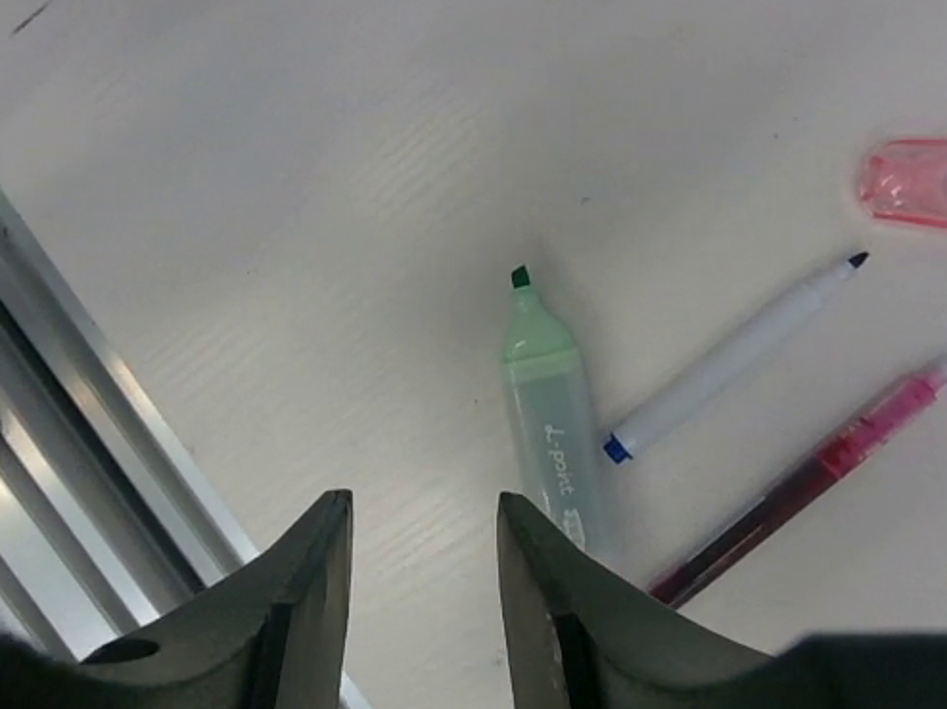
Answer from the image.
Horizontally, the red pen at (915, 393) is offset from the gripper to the right.
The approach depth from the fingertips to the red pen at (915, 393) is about 5.4 cm.
